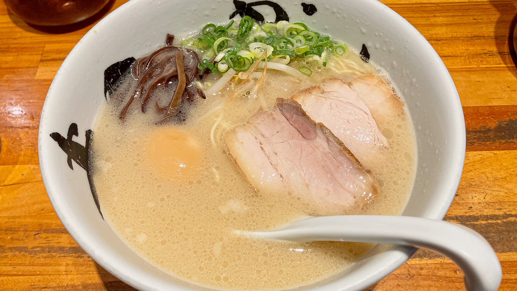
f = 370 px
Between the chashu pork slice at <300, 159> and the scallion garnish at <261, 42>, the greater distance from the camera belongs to the scallion garnish.
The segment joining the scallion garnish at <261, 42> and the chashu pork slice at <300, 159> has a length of 8.3 centimetres.
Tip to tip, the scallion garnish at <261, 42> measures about 9.7 centimetres.
